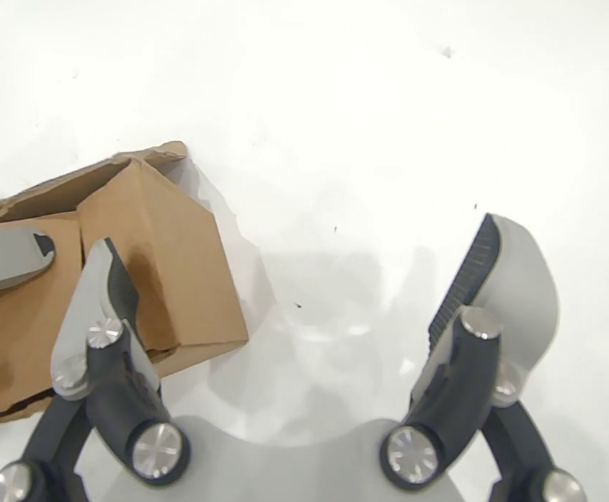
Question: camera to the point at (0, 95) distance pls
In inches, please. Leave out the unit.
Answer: 10.0

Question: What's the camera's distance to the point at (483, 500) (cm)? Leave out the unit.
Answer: 16.3

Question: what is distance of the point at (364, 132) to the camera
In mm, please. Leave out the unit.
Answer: 211

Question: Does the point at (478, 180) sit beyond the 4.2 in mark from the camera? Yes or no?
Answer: Yes.

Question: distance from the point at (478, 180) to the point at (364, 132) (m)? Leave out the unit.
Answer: 0.070

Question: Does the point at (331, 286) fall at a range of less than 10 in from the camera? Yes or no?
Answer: Yes.

